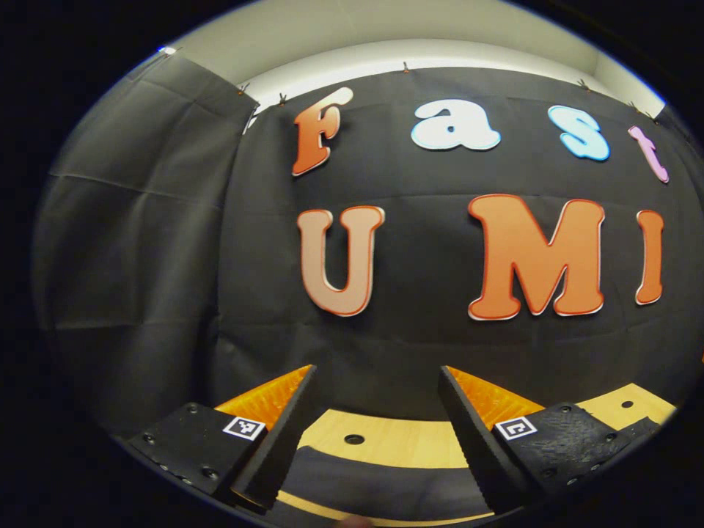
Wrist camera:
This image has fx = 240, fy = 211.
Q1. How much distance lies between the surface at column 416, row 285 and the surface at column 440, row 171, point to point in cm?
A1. ~31.1 cm

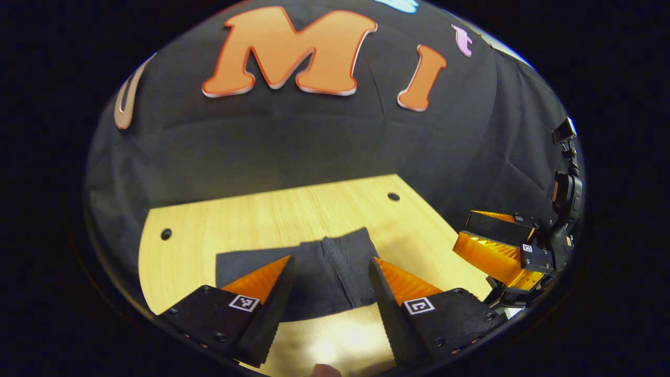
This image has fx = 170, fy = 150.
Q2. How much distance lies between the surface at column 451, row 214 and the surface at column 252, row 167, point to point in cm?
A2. ~98.2 cm

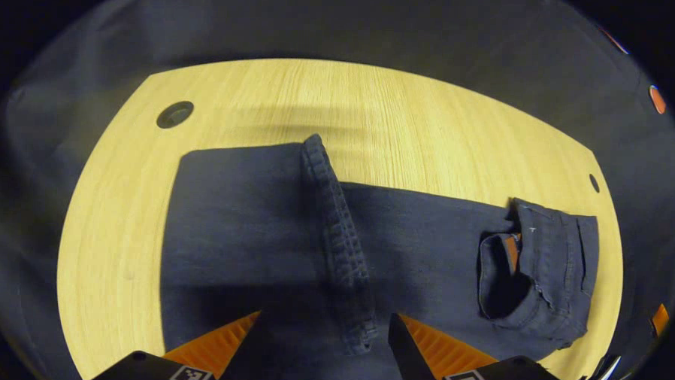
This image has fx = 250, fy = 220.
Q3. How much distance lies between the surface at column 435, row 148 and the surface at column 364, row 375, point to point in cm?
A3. ~30.2 cm

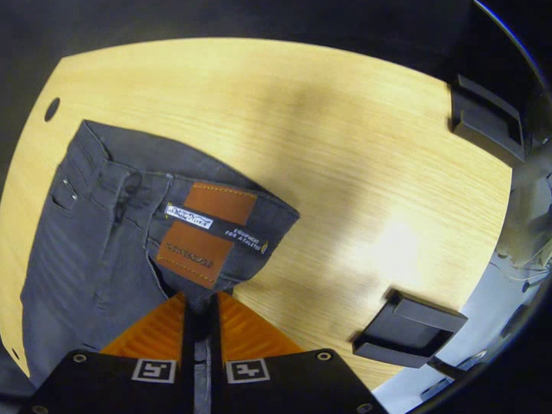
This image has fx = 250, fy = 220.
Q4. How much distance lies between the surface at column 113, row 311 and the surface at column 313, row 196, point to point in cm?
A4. ~22.0 cm

